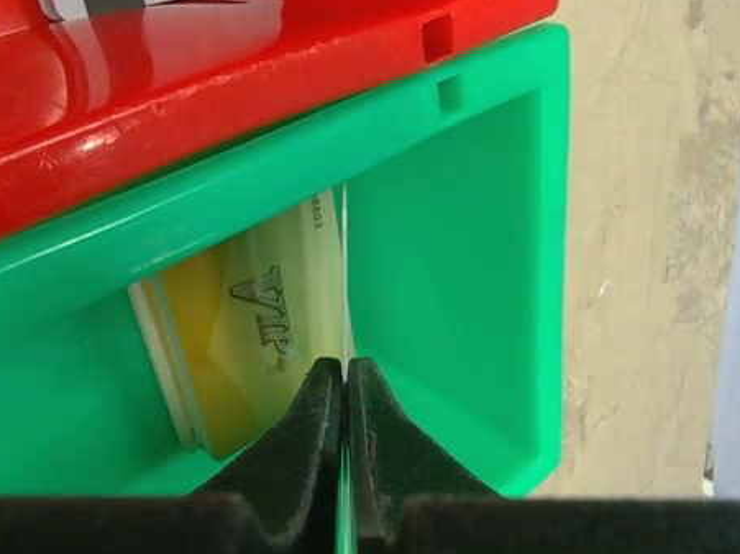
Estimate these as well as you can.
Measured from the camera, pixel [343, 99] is 116 mm away.
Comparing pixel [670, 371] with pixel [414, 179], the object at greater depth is pixel [670, 371].
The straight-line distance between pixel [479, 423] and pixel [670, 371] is 288 mm.
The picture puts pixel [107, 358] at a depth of 181 mm.
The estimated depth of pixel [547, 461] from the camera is 195 mm.
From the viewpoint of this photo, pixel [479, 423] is 201 mm away.
